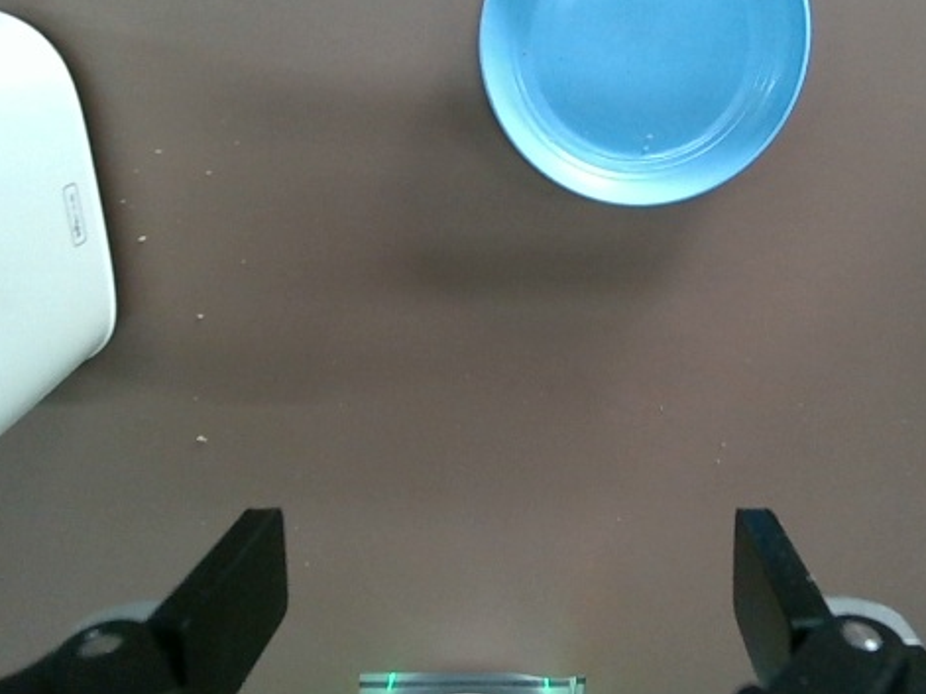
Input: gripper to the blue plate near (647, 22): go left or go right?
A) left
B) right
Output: B
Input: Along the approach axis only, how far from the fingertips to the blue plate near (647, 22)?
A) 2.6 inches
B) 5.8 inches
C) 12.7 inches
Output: C
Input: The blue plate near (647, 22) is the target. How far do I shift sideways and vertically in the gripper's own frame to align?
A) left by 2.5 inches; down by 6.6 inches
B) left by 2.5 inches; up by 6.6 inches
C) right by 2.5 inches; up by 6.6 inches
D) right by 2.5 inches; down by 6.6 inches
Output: C
